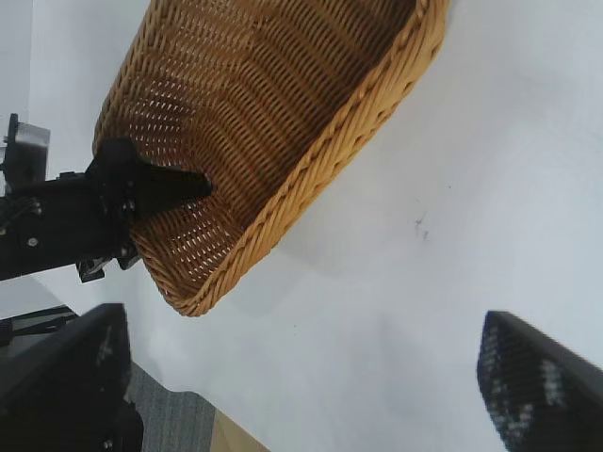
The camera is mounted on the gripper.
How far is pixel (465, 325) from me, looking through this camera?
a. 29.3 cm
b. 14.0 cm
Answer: a
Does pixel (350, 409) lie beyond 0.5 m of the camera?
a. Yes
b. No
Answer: b
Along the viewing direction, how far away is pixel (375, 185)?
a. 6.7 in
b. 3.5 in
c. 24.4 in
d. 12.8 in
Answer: d
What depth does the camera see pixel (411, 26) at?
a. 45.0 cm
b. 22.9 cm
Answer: b
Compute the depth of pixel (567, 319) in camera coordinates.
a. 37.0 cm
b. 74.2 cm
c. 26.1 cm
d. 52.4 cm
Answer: c
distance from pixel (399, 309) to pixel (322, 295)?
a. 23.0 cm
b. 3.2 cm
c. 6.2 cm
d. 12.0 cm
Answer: c
